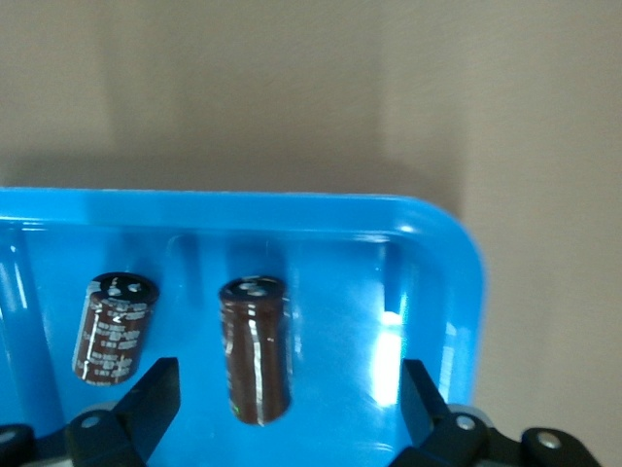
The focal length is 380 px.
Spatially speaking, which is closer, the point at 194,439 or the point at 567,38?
the point at 567,38

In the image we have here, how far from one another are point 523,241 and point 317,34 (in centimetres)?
12.4

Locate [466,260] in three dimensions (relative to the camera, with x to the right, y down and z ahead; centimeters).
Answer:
(5.4, 0.8, 13.4)

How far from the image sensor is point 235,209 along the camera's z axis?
139 millimetres

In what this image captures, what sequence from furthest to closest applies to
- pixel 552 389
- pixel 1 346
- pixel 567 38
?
pixel 1 346, pixel 552 389, pixel 567 38

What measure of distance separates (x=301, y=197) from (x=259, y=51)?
0.069m

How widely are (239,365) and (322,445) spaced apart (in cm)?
8.1

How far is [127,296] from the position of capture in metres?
0.170

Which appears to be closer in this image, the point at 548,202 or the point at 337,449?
the point at 548,202

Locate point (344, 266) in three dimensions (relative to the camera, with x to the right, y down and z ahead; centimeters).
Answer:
(1.4, 1.3, 17.4)

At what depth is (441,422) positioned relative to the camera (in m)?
0.108

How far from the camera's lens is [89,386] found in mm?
212

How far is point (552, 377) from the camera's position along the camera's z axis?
0.179 m

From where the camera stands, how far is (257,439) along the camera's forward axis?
0.682 feet

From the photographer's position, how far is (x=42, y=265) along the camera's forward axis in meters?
0.193

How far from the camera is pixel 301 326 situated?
7.29 inches

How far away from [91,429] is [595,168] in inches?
7.84

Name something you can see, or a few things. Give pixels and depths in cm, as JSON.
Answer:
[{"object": "dark brown electrolytic capacitor", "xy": [256, 348], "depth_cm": 15.8}]
